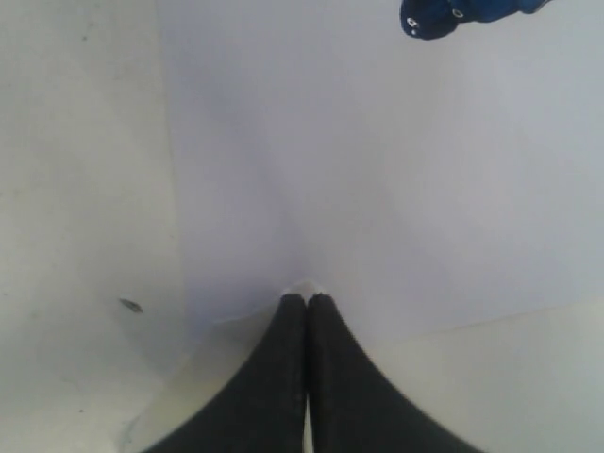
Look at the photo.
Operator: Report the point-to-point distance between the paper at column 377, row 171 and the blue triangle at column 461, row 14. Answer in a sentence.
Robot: Going straight from the paper at column 377, row 171 to the blue triangle at column 461, row 14 covers 5.3cm.
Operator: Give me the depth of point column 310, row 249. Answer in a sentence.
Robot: Looking through the camera, point column 310, row 249 is about 12.7cm away.
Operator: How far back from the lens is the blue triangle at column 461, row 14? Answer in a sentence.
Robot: The camera depth at the blue triangle at column 461, row 14 is 13.7cm.
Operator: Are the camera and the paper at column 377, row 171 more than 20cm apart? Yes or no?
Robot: no
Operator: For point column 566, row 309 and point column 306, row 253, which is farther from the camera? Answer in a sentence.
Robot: Of point column 566, row 309 and point column 306, row 253, the one sitting further away is point column 566, row 309.
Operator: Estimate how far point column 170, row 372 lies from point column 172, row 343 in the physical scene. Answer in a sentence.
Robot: Between point column 172, row 343 and point column 170, row 372, the distance is 0.7cm.
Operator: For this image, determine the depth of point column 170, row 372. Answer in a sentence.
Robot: In camera coordinates, point column 170, row 372 has a depth of 11.7cm.
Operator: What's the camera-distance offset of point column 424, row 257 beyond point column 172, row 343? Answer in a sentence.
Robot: Compared with point column 172, row 343, point column 424, row 257 is farther from the lens by 2.2cm.
